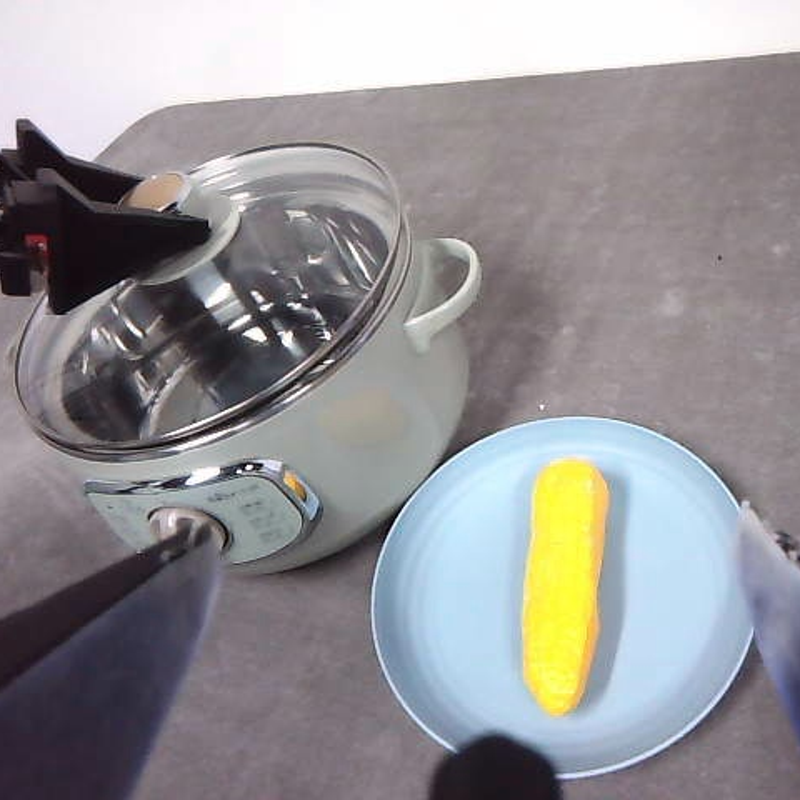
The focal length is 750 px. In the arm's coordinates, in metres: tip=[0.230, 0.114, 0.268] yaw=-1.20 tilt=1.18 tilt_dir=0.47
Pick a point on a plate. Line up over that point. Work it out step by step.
Plate: at (445, 604)
Going straight down, the gripper lands: below the image
Offset right in the image ≈ -0.076 m
Offset up in the image ≈ 0.137 m
Image right, in the arm's axes = (cos(yaw), sin(yaw)) = (cos(-1.20), sin(-1.20)) = (0.362, -0.932)
Image up, in the arm's axes = (-sin(yaw), cos(yaw)) = (0.932, 0.362)
Move = offset right × image right + offset up × image up = -0.076 × (0.362, -0.932) + 0.137 × (0.932, 0.362) = (0.100, 0.120) m
Target = tip + move = (0.230, 0.114) + (0.100, 0.120) = (0.330, 0.234) m
Length of the move = √(0.100² + 0.120²) = 0.156 m
Lined up to begin with (within 0.02 m)? 0.156 ≥ 0.02, so no
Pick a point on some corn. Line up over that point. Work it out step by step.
Corn: at (560, 620)
Going straight down, the gripper lands: below the image
Offset right in the image ≈ -0.010 m
Offset up in the image ≈ 0.103 m
Image right, in the arm's axes = (cos(yaw), sin(yaw)) = (cos(-1.20), sin(-1.20)) = (0.362, -0.932)
Image up, in the arm's axes = (-sin(yaw), cos(yaw)) = (0.932, 0.362)
Move = offset right × image right + offset up × image up = -0.010 × (0.362, -0.932) + 0.103 × (0.932, 0.362) = (0.092, 0.047) m
Target = tip + move = (0.230, 0.114) + (0.092, 0.047) = (0.322, 0.161) m
Length of the move = √(0.092² + 0.047²) = 0.103 m
Lined up to begin with (within 0.02 m)? 0.103 ≥ 0.02, so no
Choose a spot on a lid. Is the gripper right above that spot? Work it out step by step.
Lid: at (209, 334)
Going straight down, the gripper lands: below the image
Offset right in the image ≈ -0.235 m
Offset up in the image ≈ 0.325 m
Image right, in the arm's axes = (cos(yaw), sin(yaw)) = (cos(-1.20), sin(-1.20)) = (0.362, -0.932)
Image up, in the arm's axes = (-sin(yaw), cos(yaw)) = (0.932, 0.362)
Move = offset right × image right + offset up × image up = -0.235 × (0.362, -0.932) + 0.325 × (0.932, 0.362) = (0.218, 0.337) m
Target = tip + move = (0.230, 0.114) + (0.218, 0.337) = (0.448, 0.451) m
Length of the move = √(0.218² + 0.337²) = 0.401 m
Lined up (within 0.02 m)? 0.401 ≥ 0.02, so no
